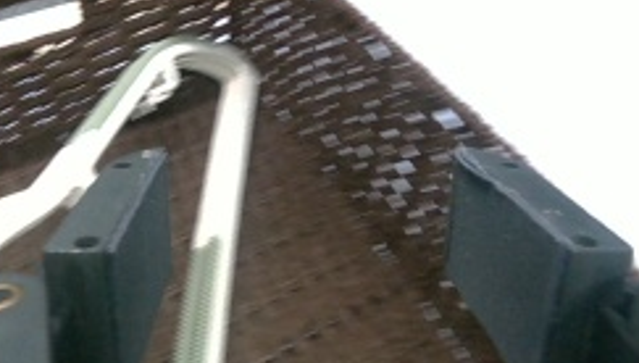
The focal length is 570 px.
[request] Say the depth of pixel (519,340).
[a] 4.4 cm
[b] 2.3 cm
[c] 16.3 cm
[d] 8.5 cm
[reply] [d]
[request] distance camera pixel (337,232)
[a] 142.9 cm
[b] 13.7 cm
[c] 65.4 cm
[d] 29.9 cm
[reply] [d]
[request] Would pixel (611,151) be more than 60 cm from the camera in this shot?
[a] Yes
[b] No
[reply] [b]
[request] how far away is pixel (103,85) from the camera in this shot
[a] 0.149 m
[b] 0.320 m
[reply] [b]
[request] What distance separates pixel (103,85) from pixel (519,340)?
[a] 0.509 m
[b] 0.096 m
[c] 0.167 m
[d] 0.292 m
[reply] [d]
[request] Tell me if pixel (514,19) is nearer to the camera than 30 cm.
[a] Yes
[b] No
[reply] [b]
